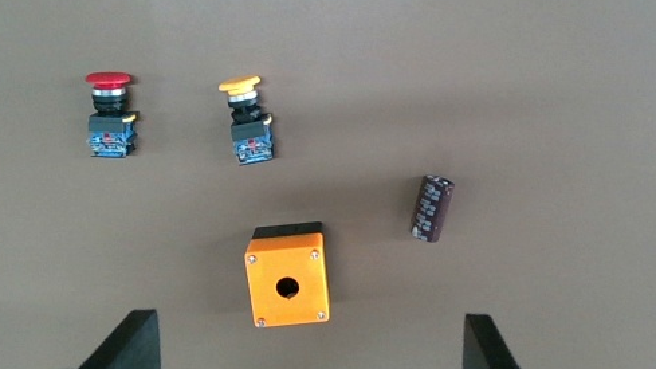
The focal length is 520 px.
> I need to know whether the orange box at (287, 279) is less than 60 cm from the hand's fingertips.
Yes
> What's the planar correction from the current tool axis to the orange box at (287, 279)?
4.7 cm left / 11.5 cm down
